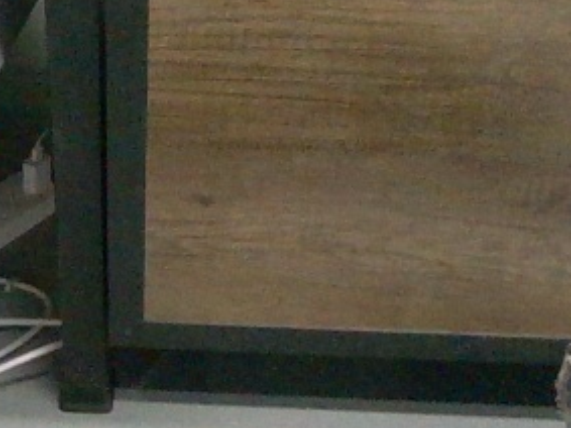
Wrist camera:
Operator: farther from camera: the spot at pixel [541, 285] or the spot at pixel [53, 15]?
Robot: the spot at pixel [541, 285]
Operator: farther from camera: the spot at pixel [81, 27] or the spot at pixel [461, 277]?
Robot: the spot at pixel [461, 277]
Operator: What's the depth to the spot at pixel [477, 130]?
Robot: 62.5cm
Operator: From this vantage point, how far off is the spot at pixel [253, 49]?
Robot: 57.3cm
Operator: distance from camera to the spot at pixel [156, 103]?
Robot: 59.0cm
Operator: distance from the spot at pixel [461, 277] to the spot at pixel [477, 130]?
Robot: 13.8cm
